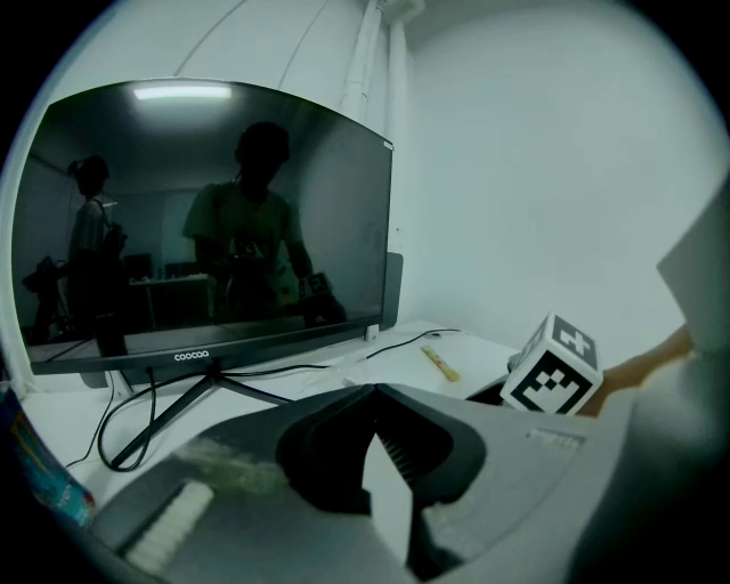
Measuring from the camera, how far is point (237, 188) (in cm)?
14.8

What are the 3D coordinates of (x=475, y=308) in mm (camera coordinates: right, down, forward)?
(376, 48, 555)

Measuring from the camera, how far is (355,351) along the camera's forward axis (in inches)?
16.15

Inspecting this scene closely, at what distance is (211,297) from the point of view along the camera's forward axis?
6.02 inches

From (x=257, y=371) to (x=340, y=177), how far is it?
37.0 centimetres

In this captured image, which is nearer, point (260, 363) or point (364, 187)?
point (364, 187)

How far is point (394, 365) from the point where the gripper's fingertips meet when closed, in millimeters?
279

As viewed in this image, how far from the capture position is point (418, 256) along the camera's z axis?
2.317 ft

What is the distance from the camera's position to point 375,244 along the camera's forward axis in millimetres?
294

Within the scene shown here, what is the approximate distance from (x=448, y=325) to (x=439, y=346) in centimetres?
19.6

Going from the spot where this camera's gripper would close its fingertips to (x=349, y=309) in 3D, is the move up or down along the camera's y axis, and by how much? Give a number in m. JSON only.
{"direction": "up", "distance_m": 0.029}

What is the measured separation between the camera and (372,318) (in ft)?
1.053

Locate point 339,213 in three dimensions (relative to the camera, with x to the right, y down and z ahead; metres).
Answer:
(-0.044, -0.120, 0.238)

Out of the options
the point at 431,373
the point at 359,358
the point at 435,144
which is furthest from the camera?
the point at 435,144

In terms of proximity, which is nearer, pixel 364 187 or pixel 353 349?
pixel 364 187

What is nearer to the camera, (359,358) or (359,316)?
(359,316)

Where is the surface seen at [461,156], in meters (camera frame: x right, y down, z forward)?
(0.354, -0.532, 0.508)

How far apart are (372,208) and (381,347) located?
336 millimetres

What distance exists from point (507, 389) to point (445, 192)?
0.696 m

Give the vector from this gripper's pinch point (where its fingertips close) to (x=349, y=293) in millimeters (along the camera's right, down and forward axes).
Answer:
(-40, -56, 168)

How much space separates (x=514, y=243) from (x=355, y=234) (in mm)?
520

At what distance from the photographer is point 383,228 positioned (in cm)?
29.9

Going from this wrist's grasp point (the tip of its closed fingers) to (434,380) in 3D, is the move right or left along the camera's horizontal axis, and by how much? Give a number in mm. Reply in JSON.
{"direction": "right", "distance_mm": 123}

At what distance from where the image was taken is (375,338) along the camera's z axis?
49.5 centimetres

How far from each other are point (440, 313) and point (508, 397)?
567 mm

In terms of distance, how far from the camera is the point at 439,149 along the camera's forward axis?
563mm

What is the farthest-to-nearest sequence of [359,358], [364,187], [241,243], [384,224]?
[359,358] > [384,224] > [364,187] > [241,243]
